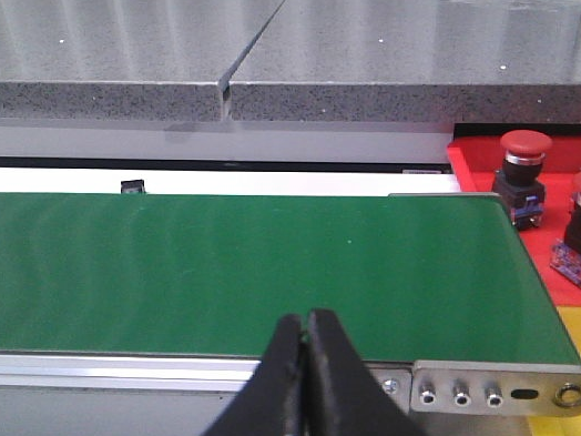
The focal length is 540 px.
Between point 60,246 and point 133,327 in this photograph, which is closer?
point 133,327

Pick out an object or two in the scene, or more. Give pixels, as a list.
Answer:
- red tray [474, 169]

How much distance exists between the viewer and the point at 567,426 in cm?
29.1

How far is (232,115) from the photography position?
527 mm

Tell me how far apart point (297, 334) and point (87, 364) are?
7.42 inches

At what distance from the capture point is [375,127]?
53.4 centimetres

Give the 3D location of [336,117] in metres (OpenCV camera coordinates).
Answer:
(0.044, -0.096, 0.515)

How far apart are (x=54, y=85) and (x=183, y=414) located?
380 mm

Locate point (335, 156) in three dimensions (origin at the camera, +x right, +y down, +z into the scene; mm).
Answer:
(46, -63, 557)

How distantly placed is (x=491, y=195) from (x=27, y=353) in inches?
11.31

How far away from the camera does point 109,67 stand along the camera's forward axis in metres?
0.559

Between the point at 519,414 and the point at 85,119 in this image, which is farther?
the point at 85,119

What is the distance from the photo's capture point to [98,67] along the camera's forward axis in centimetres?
56.1

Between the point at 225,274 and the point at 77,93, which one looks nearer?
the point at 225,274

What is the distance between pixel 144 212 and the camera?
0.364m

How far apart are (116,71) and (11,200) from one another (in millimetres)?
210

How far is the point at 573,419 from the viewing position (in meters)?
0.293

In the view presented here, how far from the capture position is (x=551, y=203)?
0.482 metres
